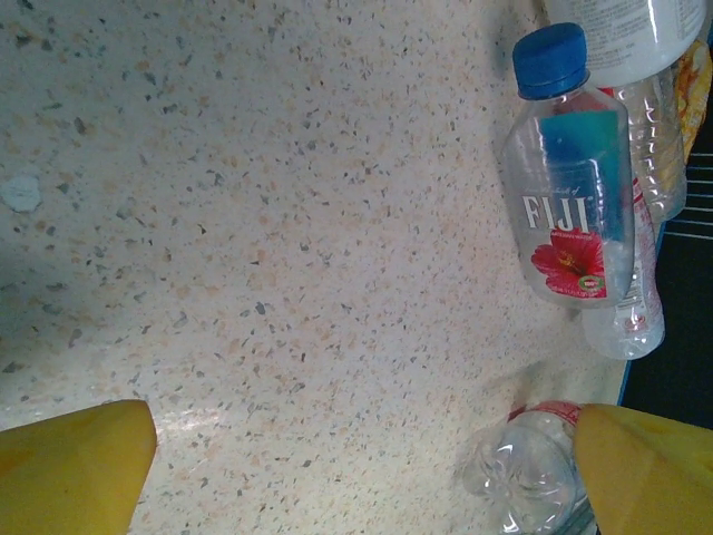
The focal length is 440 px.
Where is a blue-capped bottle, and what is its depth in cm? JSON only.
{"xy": [565, 153], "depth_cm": 20.6}
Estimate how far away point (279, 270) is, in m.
0.15
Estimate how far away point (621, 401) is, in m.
0.62
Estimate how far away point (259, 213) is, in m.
0.14
